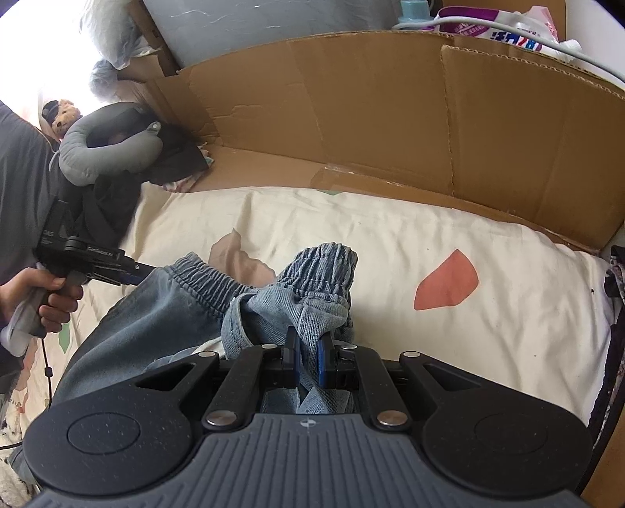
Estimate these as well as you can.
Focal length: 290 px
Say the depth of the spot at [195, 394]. 0.066 metres
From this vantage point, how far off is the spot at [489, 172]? 0.274 metres
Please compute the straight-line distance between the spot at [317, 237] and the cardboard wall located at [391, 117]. 0.177 metres
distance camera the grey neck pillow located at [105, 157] 0.464 metres
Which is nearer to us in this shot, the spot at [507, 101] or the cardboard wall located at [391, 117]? the spot at [507, 101]
